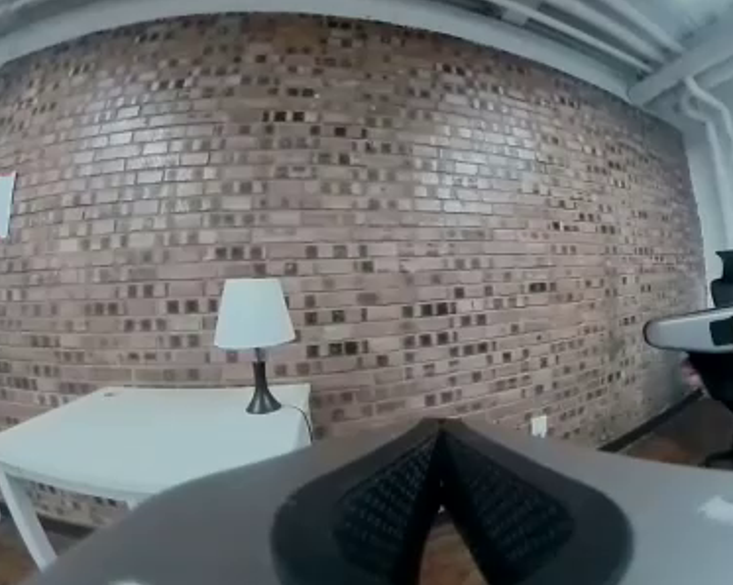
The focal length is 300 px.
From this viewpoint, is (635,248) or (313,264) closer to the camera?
(313,264)

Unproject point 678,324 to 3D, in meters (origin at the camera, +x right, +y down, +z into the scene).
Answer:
(0.237, 0.030, 0.150)

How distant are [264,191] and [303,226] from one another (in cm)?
19.9

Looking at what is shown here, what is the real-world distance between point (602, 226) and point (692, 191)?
1.515m

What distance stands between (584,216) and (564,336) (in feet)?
2.156

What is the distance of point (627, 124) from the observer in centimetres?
136.2

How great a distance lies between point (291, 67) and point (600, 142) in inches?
68.82

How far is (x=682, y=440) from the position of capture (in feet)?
3.428

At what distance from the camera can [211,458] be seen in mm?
550

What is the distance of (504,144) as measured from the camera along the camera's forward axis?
1198 millimetres

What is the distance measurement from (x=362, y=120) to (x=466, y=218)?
0.598m

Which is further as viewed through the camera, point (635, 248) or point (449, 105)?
point (635, 248)

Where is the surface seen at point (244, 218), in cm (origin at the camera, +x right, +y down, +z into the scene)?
(-44.6, -25.9, 105.8)

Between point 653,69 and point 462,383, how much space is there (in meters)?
2.541

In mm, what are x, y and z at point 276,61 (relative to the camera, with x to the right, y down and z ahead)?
(-431, -965, 1076)

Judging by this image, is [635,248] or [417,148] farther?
[635,248]

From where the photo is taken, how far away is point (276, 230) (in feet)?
3.515

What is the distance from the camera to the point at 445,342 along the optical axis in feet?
3.737

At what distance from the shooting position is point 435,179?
45.23 inches

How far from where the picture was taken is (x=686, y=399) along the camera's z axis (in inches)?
53.27

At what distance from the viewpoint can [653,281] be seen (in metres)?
1.329
